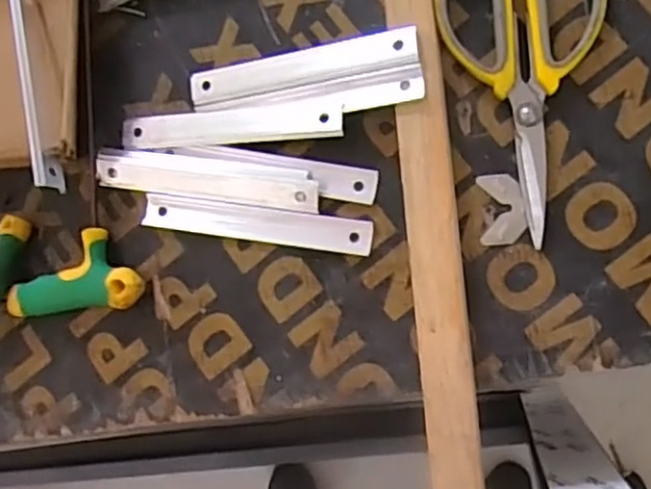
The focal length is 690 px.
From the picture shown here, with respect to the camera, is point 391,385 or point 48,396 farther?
point 48,396

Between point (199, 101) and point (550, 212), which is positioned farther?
point (199, 101)

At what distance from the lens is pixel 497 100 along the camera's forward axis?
377 mm

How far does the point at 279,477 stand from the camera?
4.029 ft

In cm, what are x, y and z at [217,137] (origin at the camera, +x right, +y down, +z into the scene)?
(-6.3, -6.3, 41.2)

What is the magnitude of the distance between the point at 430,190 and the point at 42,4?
0.917 feet

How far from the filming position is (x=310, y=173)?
397 millimetres

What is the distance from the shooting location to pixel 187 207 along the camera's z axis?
16.30 inches

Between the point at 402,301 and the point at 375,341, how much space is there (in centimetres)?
2.6

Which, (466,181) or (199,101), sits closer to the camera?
(466,181)

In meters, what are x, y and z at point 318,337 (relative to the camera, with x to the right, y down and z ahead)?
(-0.004, 0.052, 0.390)

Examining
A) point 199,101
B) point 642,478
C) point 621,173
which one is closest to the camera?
point 621,173

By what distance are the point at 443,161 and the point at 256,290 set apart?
12.9 centimetres

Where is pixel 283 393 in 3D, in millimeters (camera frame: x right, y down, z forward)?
(-24, 84, 392)

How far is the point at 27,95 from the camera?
40.9 cm

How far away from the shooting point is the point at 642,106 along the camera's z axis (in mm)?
361

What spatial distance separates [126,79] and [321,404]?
9.08 inches

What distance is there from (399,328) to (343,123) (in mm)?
117

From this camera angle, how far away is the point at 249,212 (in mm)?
401

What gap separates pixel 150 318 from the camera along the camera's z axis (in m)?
0.415

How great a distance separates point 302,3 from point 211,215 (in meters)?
0.137

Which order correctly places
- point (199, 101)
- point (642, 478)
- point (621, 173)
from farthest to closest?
point (642, 478), point (199, 101), point (621, 173)

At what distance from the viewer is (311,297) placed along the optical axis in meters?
0.393
